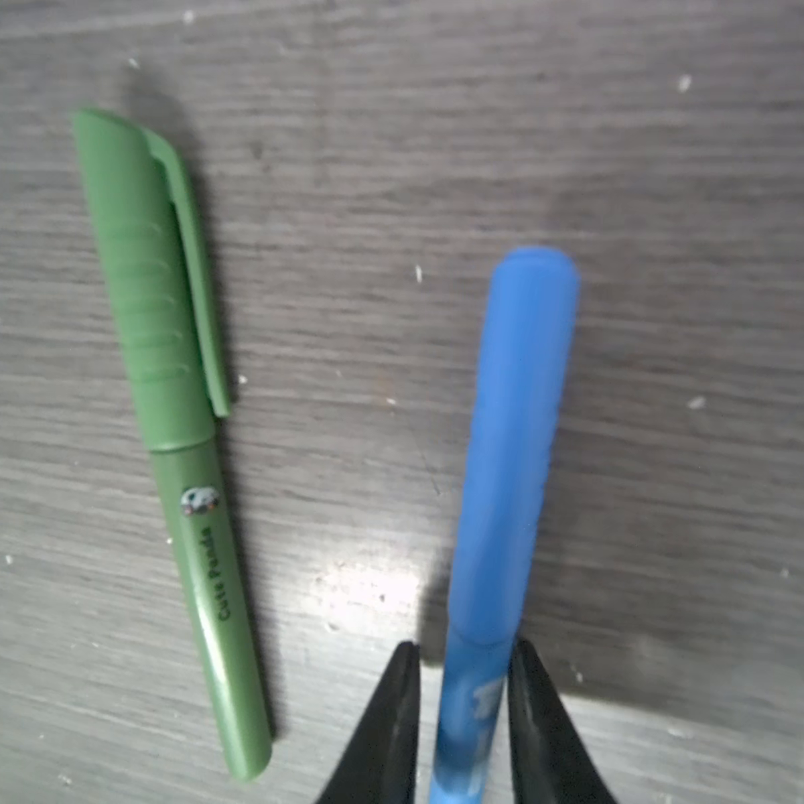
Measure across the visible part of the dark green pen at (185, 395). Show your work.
Physical size ~ 13.5 cm
Endpoints: (121, 118), (269, 760)
Size in the image = sqrt((269 - 121)**2 + (760 - 118)**2) = 659 px
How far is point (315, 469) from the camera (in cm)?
9.7
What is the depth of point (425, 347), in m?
0.086
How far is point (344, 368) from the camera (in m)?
0.091
